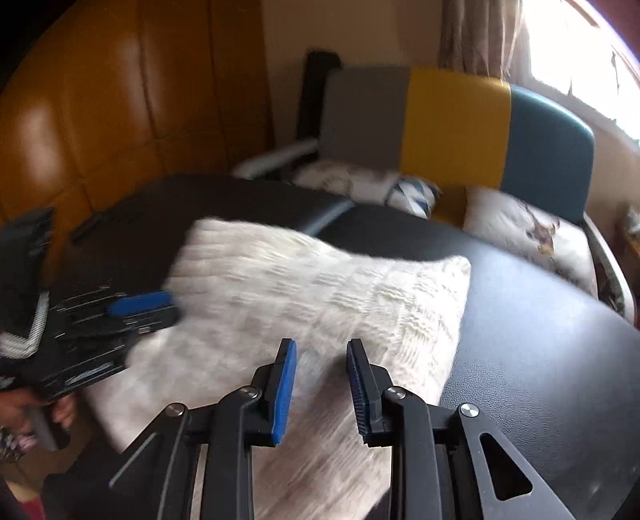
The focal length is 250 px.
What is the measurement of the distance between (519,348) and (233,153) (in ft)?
4.873

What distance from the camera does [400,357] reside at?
0.412ft

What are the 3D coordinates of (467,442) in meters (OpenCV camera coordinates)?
(0.042, 0.045, 0.051)

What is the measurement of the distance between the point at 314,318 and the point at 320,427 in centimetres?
6.3

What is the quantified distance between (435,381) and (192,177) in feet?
2.652

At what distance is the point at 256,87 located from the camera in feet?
3.627

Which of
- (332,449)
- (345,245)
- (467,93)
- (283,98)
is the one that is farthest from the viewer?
(283,98)

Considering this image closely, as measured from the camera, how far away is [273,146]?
4.717ft

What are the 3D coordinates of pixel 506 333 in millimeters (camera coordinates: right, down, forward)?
(186, 50, 193)

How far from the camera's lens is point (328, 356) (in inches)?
5.15

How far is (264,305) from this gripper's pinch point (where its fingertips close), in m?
0.052

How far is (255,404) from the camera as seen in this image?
0.074 meters

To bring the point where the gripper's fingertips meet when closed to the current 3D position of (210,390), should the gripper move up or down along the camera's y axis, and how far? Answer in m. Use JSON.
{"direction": "down", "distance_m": 0.028}

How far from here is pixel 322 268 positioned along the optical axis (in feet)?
0.581

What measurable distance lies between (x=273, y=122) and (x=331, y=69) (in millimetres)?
651

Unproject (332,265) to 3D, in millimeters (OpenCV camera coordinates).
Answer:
(10, -13, 180)

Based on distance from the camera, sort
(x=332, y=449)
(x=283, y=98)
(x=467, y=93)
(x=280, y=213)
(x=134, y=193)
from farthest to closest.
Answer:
(x=283, y=98) > (x=134, y=193) > (x=467, y=93) > (x=280, y=213) > (x=332, y=449)

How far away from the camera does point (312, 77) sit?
0.868 meters

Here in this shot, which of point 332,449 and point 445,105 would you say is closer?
point 332,449

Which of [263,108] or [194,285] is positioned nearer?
[194,285]

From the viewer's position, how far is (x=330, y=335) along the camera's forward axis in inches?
5.43

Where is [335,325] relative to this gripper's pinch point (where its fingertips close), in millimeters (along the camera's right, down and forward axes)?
(9, -13, 12)

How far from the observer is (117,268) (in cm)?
34.1

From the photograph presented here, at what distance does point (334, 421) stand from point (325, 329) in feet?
0.172

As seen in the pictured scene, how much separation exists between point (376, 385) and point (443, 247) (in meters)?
0.271

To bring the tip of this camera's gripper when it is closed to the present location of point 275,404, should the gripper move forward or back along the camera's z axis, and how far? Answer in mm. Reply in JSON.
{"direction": "back", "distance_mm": 55}

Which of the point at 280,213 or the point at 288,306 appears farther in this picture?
the point at 280,213
